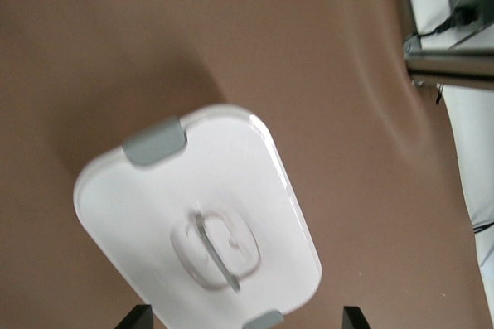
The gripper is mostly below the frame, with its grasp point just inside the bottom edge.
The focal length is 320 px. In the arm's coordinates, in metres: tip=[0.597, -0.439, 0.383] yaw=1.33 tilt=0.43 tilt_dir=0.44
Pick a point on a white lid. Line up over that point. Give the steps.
White lid: pixel (207, 178)
Going straight down, the gripper lands at: (201, 178)
Offset right in the image ≈ 0.008 m
Offset up in the image ≈ -0.001 m
Image right, in the arm's axes = (cos(yaw), sin(yaw)) = (cos(1.33), sin(1.33)) = (0.238, 0.971)
Image up, in the arm's axes = (-sin(yaw), cos(yaw)) = (-0.971, 0.238)
Move = offset right × image right + offset up × image up = 0.008 × (0.238, 0.971) + (-0.001) × (-0.971, 0.238) = (0.003, 0.008) m
Goal = tip + move = (0.597, -0.439) + (0.003, 0.008) = (0.600, -0.431) m
Length of the move = √(0.003² + 0.008²) = 0.009 m
Lined up to begin with (within 0.02 m)? 0.009 < 0.02, so yes
